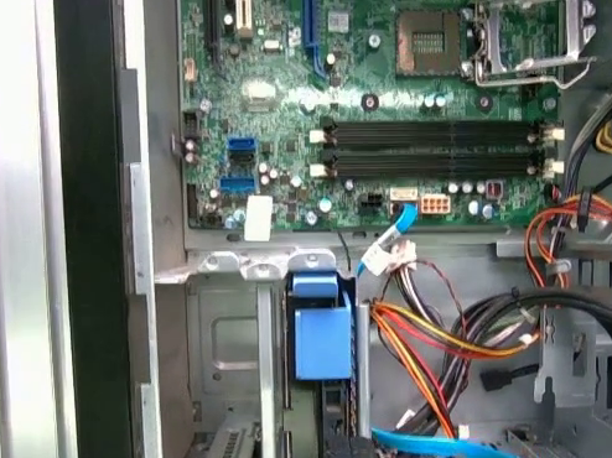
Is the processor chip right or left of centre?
right
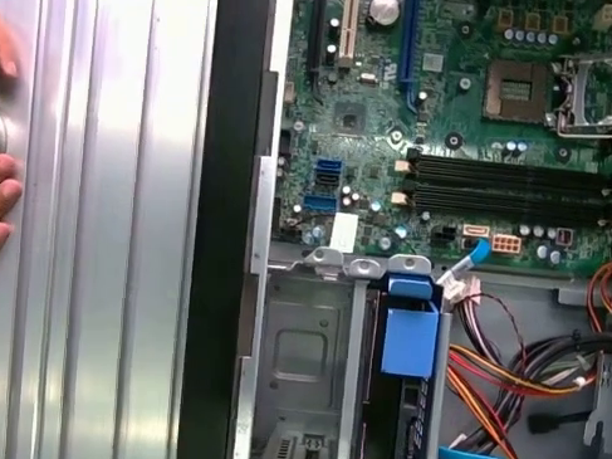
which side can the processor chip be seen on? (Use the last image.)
right
